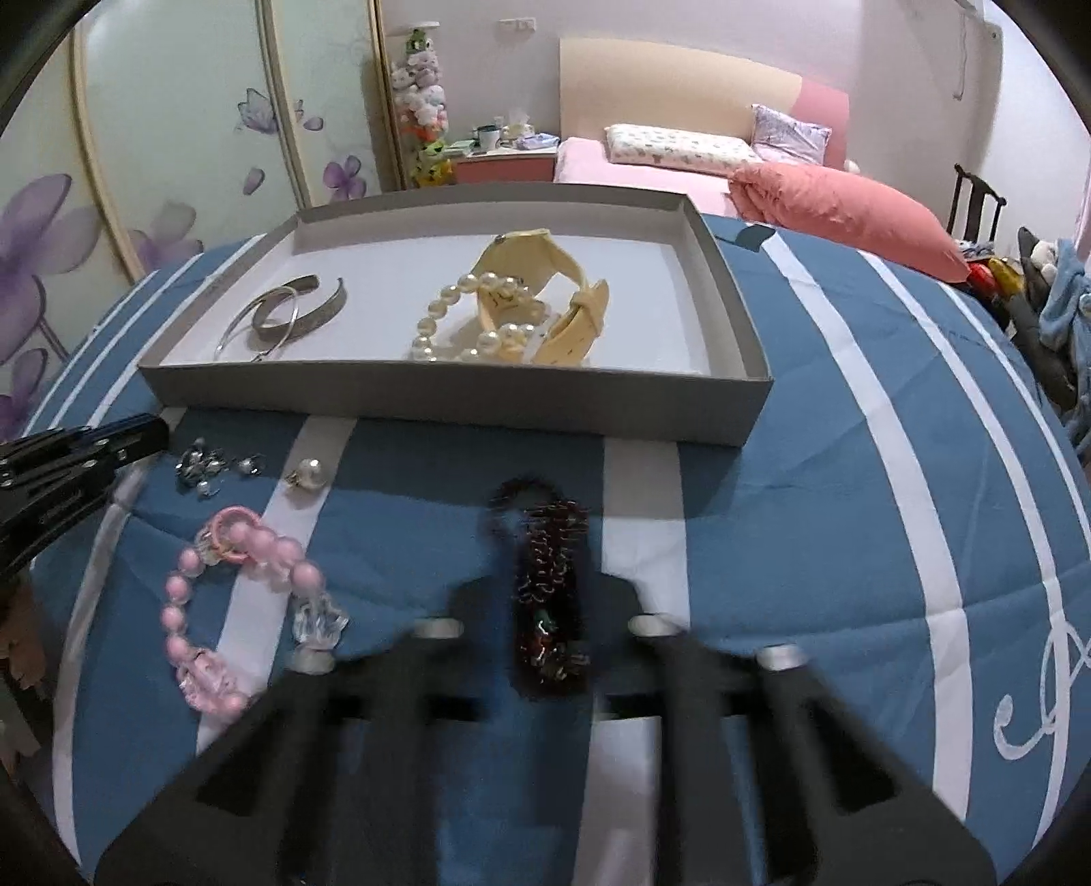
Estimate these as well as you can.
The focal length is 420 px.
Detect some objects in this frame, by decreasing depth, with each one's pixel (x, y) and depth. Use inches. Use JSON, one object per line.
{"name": "pink nightstand", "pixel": [500, 164], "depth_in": 60.3}
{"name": "white patterned pillow", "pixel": [779, 137], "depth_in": 52.2}
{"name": "white patterned pillow", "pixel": [690, 151], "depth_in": 50.3}
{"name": "silver bangle", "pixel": [309, 322], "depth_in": 8.1}
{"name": "yellow wristwatch", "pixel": [532, 257], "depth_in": 7.5}
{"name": "gray shallow box", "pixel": [679, 355], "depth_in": 7.2}
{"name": "white pearl bracelet", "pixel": [512, 339], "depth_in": 6.2}
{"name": "silver rhinestone earring", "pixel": [252, 465], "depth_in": 6.0}
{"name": "dark beaded bracelet", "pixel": [551, 660], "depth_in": 3.9}

